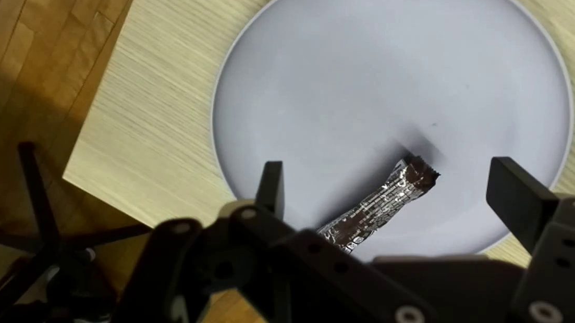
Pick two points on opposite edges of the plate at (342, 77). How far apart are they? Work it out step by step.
True size ~ 26.3 cm
Edges: (239, 35), (555, 181)
Apparent size = sqrt((555 - 239)**2 + (181 - 35)**2) = 348 px
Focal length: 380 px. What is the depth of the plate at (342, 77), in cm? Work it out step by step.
Distance = focal length * true size / apparent size = 380 * 26.3 / 348 = 28.7 cm
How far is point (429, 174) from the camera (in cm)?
28.3
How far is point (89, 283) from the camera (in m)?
1.53
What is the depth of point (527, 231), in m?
0.13
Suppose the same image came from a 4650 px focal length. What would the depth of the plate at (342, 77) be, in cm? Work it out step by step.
Distance = focal length * true size / apparent size = 4650 * 26.3 / 348 = 351.4 cm
